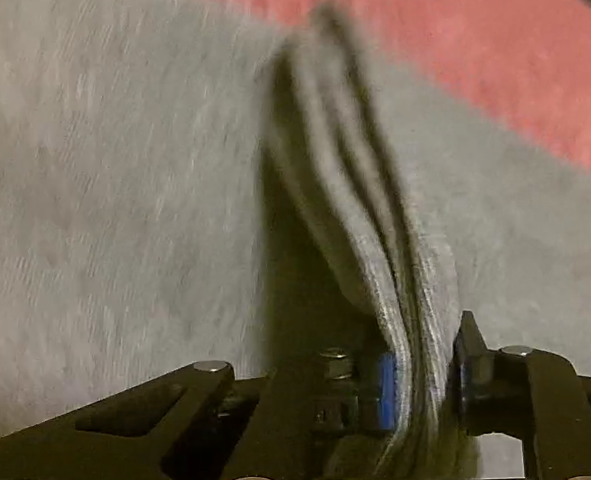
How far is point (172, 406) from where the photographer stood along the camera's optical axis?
0.091m

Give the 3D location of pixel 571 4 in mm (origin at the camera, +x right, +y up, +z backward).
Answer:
(297, 260, -549)

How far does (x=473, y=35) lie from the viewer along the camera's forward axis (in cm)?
37.1

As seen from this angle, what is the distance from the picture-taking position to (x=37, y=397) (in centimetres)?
13.8

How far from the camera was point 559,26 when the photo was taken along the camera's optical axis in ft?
1.628

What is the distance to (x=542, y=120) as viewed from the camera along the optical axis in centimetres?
39.3

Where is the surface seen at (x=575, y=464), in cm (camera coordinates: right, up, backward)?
(3.4, -2.9, -6.3)

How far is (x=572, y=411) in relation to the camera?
3.02 inches

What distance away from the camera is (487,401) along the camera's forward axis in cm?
10.9

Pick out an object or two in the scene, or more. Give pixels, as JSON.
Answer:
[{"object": "pants", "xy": [365, 218]}]

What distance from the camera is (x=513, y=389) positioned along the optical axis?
0.104 metres
